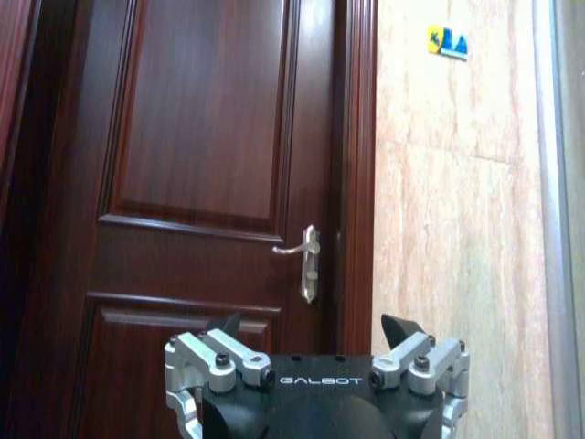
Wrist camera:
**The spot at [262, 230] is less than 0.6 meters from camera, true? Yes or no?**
no

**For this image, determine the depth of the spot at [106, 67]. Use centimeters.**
72.0 centimeters

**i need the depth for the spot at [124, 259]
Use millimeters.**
681 millimeters

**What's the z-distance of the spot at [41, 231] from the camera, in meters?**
0.647 meters

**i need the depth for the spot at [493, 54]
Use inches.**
33.1 inches

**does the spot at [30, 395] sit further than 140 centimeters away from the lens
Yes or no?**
no

